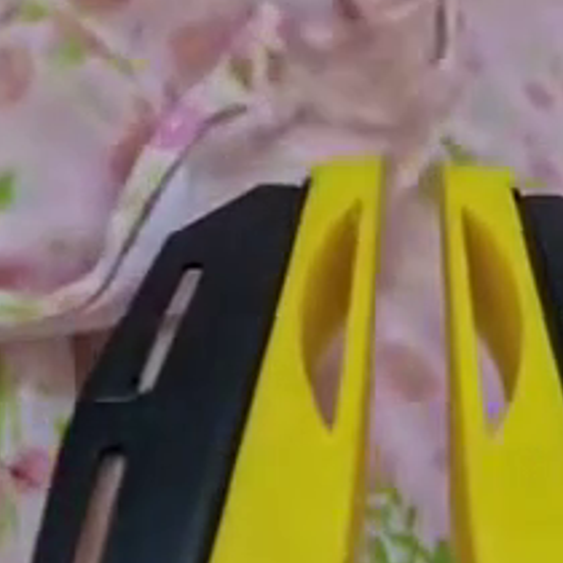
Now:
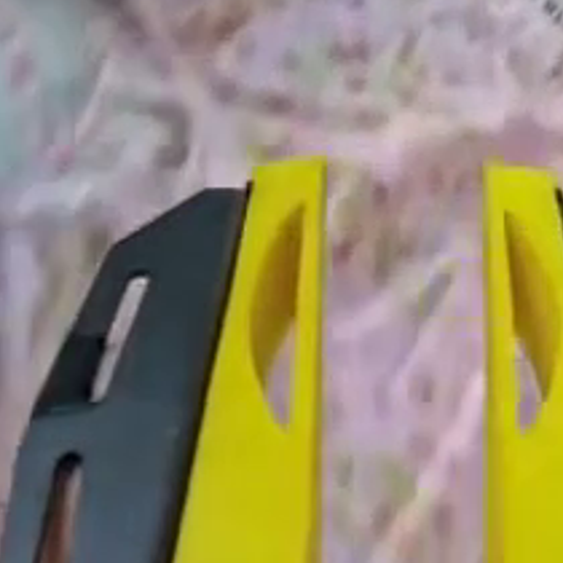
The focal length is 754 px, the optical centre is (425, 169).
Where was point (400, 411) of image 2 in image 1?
out of view
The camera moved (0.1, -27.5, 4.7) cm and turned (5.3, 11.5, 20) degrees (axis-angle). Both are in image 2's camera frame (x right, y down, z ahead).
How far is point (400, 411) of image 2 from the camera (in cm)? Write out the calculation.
Match in image 1: out of view, so can't triangulate
Depth by eye ≈ 31.5 cm
